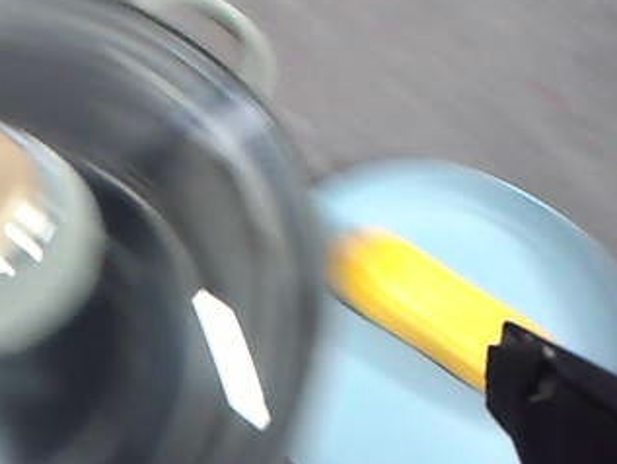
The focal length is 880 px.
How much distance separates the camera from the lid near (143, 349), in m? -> 0.364 m
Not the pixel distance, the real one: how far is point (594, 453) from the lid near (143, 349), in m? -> 0.272 m
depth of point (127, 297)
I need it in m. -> 0.374 m
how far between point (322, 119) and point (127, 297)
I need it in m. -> 0.173 m
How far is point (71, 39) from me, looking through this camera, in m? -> 0.326 m
